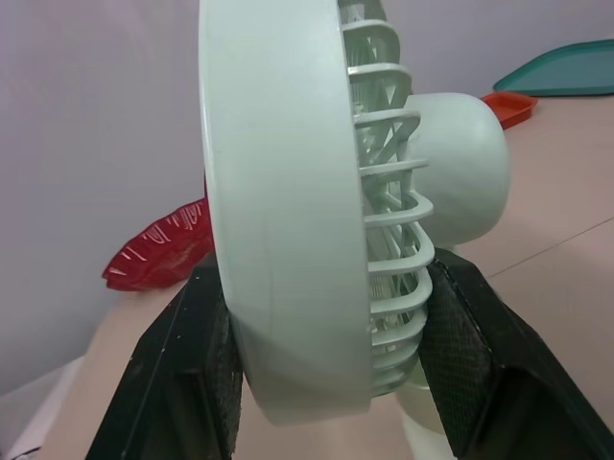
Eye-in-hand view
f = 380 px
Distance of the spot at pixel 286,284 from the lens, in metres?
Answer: 0.063
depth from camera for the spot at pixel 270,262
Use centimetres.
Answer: 6.3
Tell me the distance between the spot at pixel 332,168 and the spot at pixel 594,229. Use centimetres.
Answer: 33.0
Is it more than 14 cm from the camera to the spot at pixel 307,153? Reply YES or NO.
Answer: NO
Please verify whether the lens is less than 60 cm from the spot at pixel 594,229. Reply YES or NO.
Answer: YES
